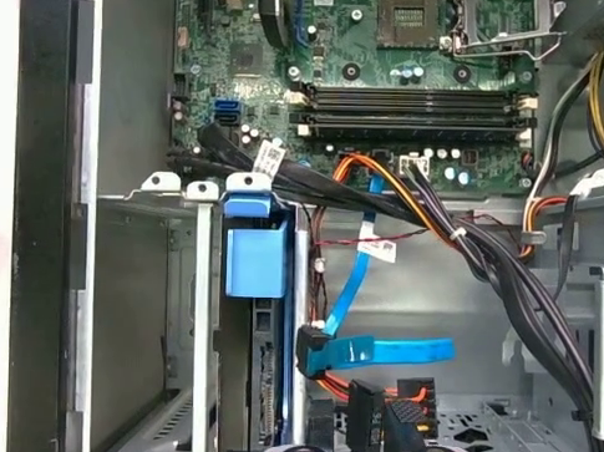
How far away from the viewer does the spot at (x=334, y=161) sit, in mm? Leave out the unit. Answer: 335
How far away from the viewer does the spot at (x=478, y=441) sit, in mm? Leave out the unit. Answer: 285
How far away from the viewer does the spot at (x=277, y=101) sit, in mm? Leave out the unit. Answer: 340
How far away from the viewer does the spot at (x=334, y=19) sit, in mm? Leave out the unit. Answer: 341
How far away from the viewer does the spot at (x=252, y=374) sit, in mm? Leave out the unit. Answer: 198
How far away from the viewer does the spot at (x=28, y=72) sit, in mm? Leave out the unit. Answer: 184
